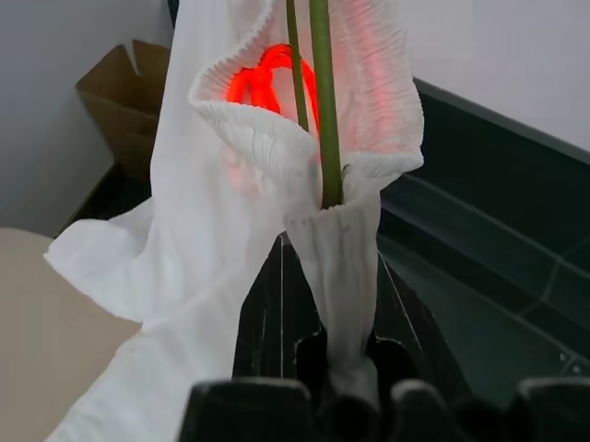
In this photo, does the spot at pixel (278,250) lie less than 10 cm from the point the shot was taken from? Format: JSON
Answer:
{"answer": true}
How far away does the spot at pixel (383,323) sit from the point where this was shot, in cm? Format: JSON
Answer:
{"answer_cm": 6.3}
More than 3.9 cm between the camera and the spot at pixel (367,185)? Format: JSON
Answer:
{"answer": true}
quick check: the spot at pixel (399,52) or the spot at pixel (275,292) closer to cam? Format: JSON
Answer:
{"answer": "spot at pixel (275,292)"}
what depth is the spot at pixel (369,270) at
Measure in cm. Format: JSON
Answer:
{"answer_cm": 6.6}
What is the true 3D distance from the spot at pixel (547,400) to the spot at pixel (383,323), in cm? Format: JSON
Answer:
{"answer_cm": 2.4}
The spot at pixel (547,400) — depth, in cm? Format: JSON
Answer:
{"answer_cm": 4.8}
